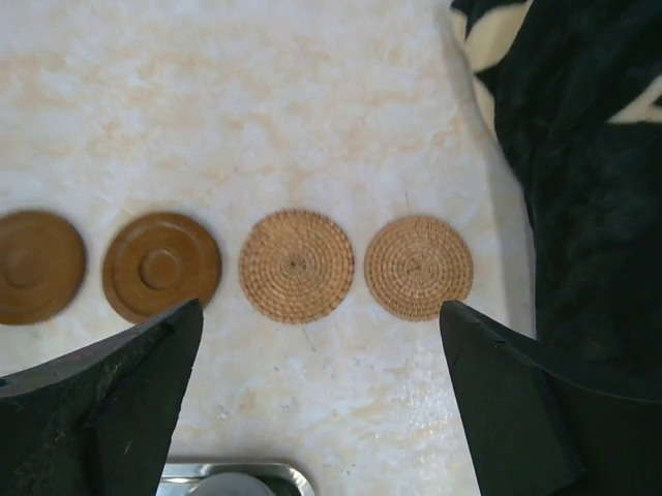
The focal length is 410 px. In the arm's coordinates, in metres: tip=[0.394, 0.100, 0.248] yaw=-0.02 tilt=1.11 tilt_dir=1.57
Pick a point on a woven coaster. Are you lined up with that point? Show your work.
Woven coaster: pixel (297, 257)
Spot straight below the gripper: (331, 331)
Offset right in the picture ≈ -0.031 m
Offset up in the picture ≈ 0.067 m
Picture right, in the arm's axes = (cos(yaw), sin(yaw)) = (cos(-0.02), sin(-0.02)) = (1.000, -0.020)
Picture up, in the arm's axes = (-sin(yaw), cos(yaw)) = (0.020, 1.000)
Move = offset right × picture right + offset up × picture up = -0.031 × (1.000, -0.020) + 0.067 × (0.020, 1.000) = (-0.030, 0.068) m
New position = tip + move = (0.394, 0.100) + (-0.030, 0.068) = (0.364, 0.168) m
Length of the move = √((-0.030)² + 0.068²) = 0.074 m
Lined up (within 0.02 m)? 0.074 ≥ 0.02, so no
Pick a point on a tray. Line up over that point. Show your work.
Tray: pixel (180, 477)
Spot straight below the gripper: (331, 331)
Offset right in the picture ≈ -0.129 m
Offset up in the picture ≈ -0.125 m
Picture right, in the arm's axes = (cos(yaw), sin(yaw)) = (cos(-0.02), sin(-0.02)) = (1.000, -0.020)
Picture up, in the arm's axes = (-sin(yaw), cos(yaw)) = (0.020, 1.000)
Move = offset right × picture right + offset up × picture up = -0.129 × (1.000, -0.020) + (-0.125) × (0.020, 1.000) = (-0.132, -0.122) m
New position = tip + move = (0.394, 0.100) + (-0.132, -0.122) = (0.262, -0.022) m
Length of the move = √((-0.132)² + (-0.122)²) = 0.180 m
Lined up to begin with (within 0.02 m)? 0.180 ≥ 0.02, so no
